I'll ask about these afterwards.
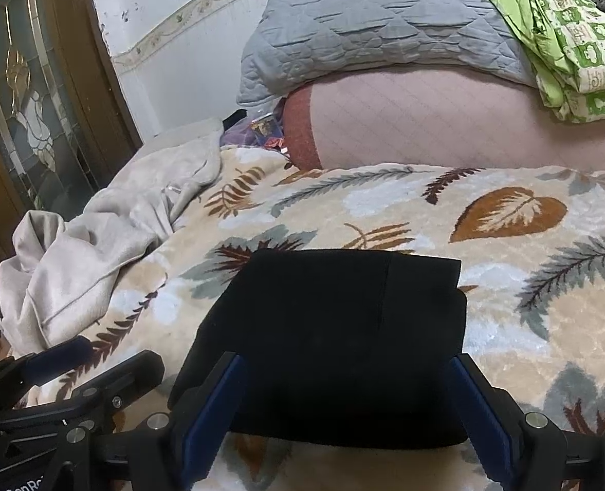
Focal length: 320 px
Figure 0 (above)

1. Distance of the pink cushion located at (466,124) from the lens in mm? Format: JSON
{"estimate_mm": 446}
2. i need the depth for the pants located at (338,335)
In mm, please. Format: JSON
{"estimate_mm": 203}
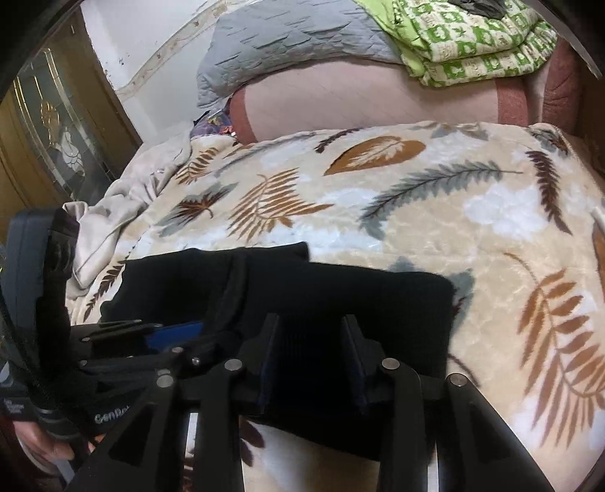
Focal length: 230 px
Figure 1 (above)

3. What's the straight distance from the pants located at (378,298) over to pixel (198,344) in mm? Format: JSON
{"estimate_mm": 115}
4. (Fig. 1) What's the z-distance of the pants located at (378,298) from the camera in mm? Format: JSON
{"estimate_mm": 139}
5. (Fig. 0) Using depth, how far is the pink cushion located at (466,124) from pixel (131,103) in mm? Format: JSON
{"estimate_mm": 1272}
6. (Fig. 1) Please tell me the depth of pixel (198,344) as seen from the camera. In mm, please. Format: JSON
{"estimate_mm": 126}
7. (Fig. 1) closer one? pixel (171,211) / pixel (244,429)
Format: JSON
{"estimate": "pixel (244,429)"}
